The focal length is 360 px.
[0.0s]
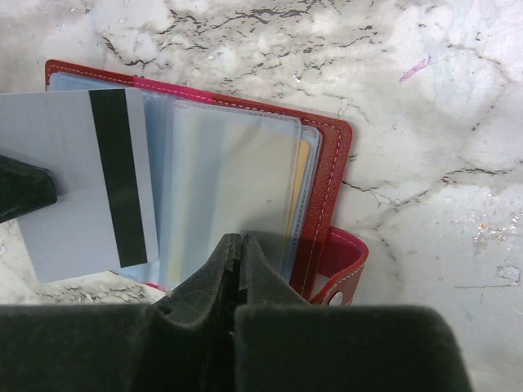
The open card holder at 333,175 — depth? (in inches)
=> Approximately 5.2 in.
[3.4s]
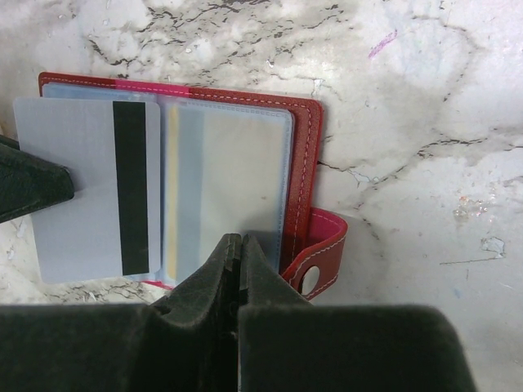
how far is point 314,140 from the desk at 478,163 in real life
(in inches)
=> Approximately 2.1 in.
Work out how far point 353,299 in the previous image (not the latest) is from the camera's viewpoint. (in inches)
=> Approximately 5.7 in.
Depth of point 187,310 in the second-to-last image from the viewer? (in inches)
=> Approximately 2.9 in.
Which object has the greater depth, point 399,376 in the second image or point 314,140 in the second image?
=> Point 314,140 in the second image.
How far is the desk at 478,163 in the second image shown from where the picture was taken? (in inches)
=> Approximately 4.5 in.
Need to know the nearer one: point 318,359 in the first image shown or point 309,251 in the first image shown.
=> Point 318,359 in the first image shown.
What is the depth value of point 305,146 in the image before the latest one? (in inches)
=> Approximately 5.2 in.
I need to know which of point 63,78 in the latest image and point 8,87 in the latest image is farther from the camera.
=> Point 8,87 in the latest image.
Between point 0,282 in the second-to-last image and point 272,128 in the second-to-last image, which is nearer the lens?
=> Point 272,128 in the second-to-last image.
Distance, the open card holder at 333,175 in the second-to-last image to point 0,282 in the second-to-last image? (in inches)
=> Approximately 10.1 in.
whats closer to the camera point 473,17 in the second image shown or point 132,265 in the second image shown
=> Point 473,17 in the second image shown.
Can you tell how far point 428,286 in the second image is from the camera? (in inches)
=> Approximately 5.1 in.
